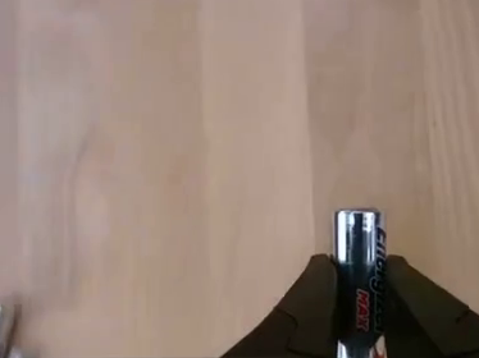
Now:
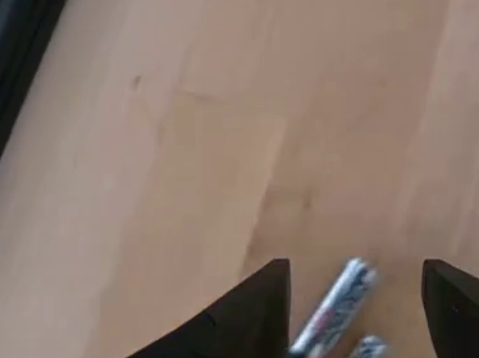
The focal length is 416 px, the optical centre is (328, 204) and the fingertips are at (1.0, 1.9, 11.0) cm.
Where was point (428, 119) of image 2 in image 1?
[26, 179]
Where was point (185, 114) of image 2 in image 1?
out of view
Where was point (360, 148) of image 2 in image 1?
out of view
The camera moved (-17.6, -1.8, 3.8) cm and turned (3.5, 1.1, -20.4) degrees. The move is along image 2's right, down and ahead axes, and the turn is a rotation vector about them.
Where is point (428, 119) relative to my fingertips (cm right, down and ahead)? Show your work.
Same point in image 1: (26, 179)
Lens distortion: small
Without the rotation = (26, 179) rotated by (-3.5, -1.1, 20.4) degrees = (40, 98)
Parallax in x = 40 - 428 = -388 px
Pixels from centre = 40 - 328 = -288 px
Depth = (focal length * move right - pixels from centre * move ahead) / parallax = (416 * (-17.6) - (-288) * 3.8) / (-388) = (-7321.6 - (-1094.4)) / (-388) = -6227.2 / (-388) = 16.0 cm
Right of the camera = (x - centre x) * depth / focal length = (428 - 328) * 16.0 / 416 = 3.8 cm
Down from the camera = (y - centre y) * depth / focal length = (119 - 204) * 16.0 / 416 = -3.3 cm
From the fingertips = (right, down, depth) - fingertips = (3.8, -3.3, 16.0) - (1.0, 1.9, 11.0) = (2.8, -5.2, 5.0) cm
Between the fingers? no
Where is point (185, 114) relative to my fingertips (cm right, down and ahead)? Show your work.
Same point in image 1: out of view, so can't triangulate
Depth ~ 17.0 cm
Right of the camera = (x - centre x) * depth / focal length = (185 - 328) * 17.0 / 416 = -5.8 cm
Down from the camera = (y - centre y) * depth / focal length = (114 - 204) * 17.0 / 416 = -3.7 cm
From the fingertips = (right, down, depth) - fingertips = (-5.8, -3.7, 17.0) - (1.0, 1.9, 11.0) = (-6.8, -5.6, 6.0) cm
Between the fingers? no
